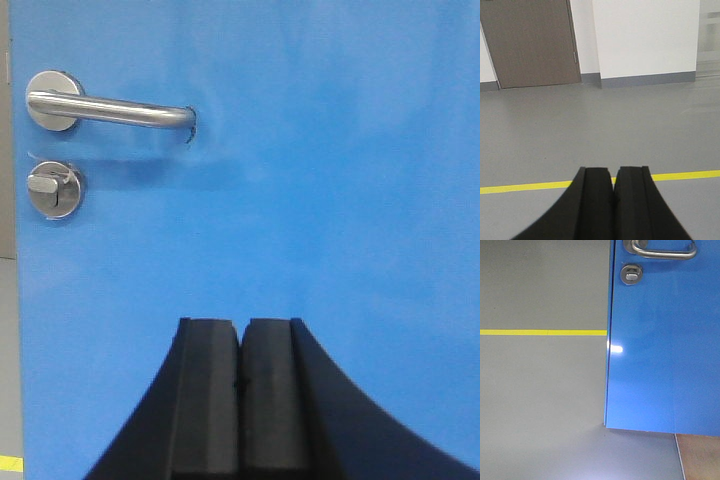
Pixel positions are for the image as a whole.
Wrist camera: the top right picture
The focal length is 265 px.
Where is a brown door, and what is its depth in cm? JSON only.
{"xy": [529, 43], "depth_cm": 269.9}
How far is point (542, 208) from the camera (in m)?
1.278
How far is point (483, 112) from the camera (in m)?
2.371
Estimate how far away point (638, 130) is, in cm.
187.0
